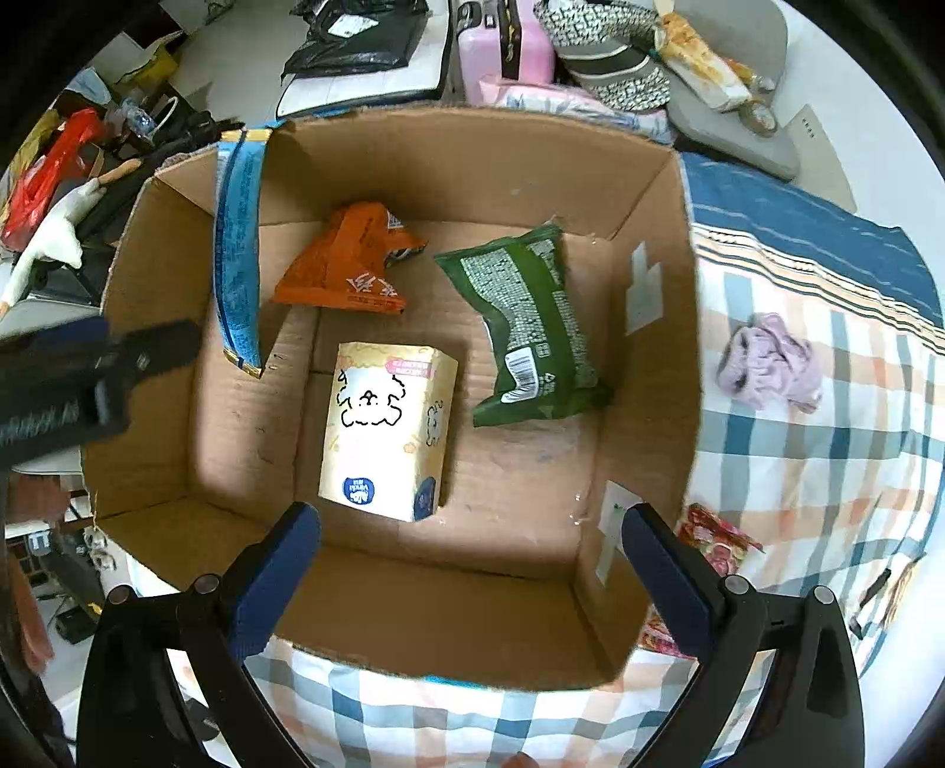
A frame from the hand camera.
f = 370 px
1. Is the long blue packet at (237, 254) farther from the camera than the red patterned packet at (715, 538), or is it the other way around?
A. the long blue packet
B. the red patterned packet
B.
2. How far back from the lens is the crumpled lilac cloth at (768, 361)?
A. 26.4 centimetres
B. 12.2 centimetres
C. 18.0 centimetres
C.
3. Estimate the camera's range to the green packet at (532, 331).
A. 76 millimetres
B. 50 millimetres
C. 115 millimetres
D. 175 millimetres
D.
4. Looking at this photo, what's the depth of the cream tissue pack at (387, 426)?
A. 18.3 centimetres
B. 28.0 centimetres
A.
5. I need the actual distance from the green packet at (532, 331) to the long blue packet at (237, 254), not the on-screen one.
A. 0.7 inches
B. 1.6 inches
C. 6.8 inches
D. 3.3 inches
C.
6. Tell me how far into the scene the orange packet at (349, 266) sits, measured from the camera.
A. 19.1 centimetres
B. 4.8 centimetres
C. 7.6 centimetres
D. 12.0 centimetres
A.
